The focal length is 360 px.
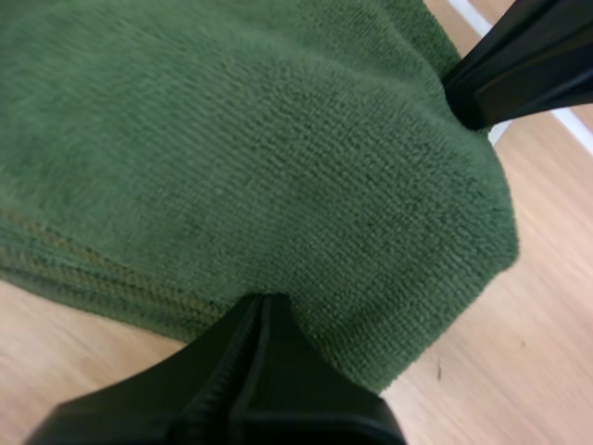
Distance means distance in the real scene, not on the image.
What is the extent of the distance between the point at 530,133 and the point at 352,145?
0.400 ft

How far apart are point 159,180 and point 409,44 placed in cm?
12.7

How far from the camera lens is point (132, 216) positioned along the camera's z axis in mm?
114

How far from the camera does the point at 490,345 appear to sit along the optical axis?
150mm

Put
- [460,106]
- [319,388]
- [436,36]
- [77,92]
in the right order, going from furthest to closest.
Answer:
1. [436,36]
2. [460,106]
3. [77,92]
4. [319,388]

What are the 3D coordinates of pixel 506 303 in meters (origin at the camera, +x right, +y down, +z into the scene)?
(0.089, 0.037, 0.157)

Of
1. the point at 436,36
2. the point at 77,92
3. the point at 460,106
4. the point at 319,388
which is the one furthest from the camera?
the point at 436,36

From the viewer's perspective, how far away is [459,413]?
139 millimetres

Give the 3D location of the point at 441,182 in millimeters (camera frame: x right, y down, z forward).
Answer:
(47, -13, 123)

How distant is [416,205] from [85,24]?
123mm

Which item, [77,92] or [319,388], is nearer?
[319,388]

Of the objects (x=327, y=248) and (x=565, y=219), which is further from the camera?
(x=565, y=219)

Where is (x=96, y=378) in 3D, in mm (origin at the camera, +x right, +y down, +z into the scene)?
(-61, 47, 105)

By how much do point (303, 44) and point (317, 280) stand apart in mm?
89

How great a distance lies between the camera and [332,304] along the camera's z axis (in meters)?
0.12

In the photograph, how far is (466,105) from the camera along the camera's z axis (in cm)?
14.7

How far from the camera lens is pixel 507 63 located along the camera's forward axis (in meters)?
0.12

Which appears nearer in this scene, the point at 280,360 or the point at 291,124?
the point at 280,360

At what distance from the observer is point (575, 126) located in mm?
197

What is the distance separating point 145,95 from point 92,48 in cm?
2.4

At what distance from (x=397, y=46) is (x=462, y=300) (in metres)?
0.11

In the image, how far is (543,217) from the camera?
0.17 metres

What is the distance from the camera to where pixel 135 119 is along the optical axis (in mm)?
113
